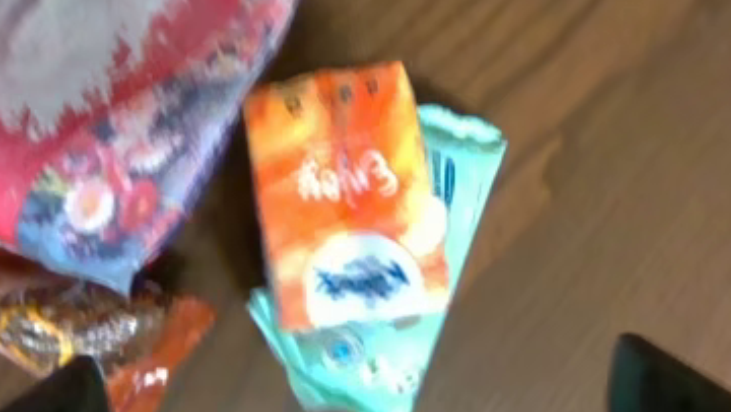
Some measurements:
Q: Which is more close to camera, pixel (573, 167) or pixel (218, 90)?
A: Pixel (218, 90).
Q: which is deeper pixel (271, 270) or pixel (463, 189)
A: Pixel (463, 189).
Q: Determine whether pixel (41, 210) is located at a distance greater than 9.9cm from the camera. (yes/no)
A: Yes.
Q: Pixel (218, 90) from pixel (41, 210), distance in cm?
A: 5.8cm.
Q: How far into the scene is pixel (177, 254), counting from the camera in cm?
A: 23.6cm.
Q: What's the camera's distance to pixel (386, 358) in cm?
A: 21.7cm.
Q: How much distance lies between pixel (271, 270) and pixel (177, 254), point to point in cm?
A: 5.7cm.
